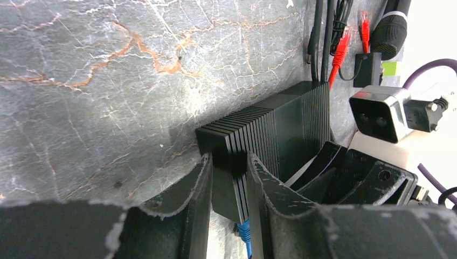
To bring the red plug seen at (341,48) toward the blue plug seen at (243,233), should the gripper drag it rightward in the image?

no

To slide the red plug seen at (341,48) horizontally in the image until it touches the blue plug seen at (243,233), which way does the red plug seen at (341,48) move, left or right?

left

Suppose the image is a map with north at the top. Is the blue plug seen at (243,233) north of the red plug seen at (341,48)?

no

